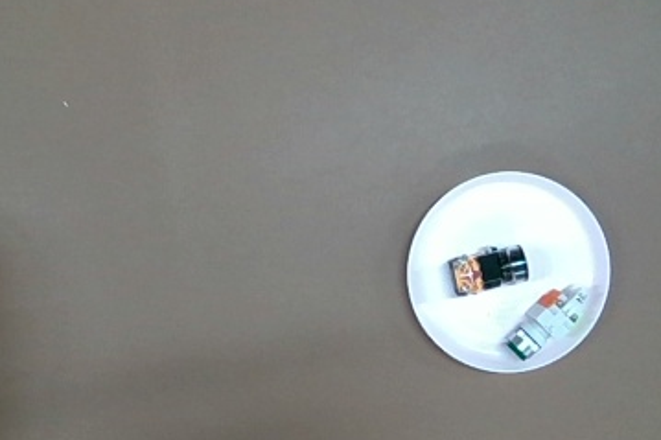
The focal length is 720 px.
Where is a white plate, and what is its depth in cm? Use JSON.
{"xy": [527, 210], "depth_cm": 65.7}
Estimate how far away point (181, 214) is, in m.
0.673
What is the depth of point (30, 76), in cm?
66.9
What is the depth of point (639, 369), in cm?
66.9
